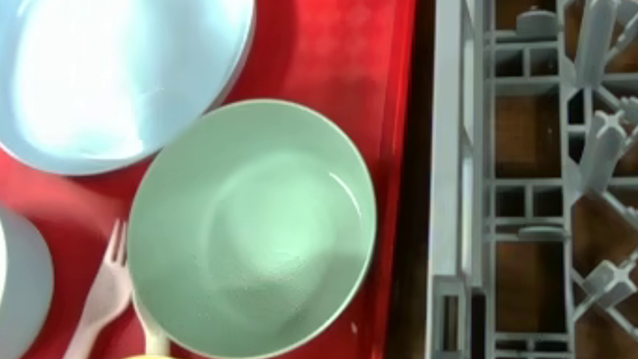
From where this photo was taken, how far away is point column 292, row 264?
31.9 cm
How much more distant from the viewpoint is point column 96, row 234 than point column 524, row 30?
7.4 cm
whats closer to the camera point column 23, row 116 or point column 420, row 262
Point column 420, row 262
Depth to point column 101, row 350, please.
34.3 cm
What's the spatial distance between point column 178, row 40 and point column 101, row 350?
17.9 cm
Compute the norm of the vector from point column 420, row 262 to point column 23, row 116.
25.8 cm
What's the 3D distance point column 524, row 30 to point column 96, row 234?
26.0 cm
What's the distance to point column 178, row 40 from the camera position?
37.8 cm
